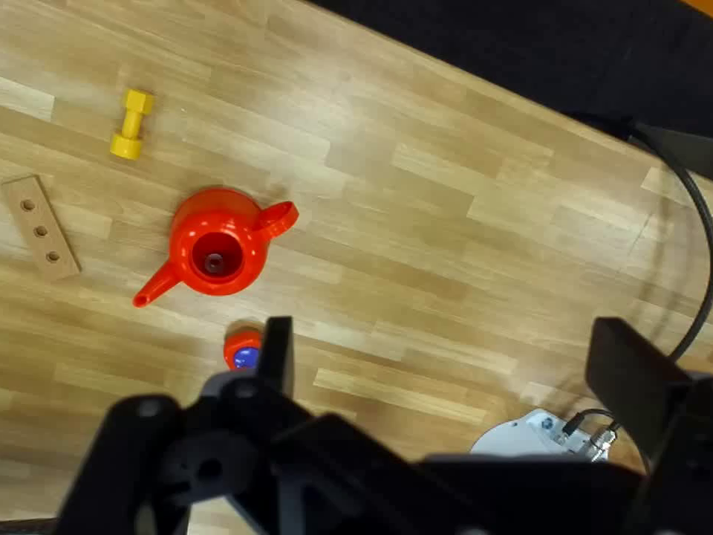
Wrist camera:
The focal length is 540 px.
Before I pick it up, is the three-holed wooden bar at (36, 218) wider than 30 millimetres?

Yes

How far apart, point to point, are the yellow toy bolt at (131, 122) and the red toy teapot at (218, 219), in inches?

5.2 inches

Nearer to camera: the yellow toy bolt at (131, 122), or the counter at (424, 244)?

The yellow toy bolt

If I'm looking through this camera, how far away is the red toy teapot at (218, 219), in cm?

54.1 centimetres

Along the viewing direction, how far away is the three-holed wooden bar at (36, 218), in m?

0.584 metres

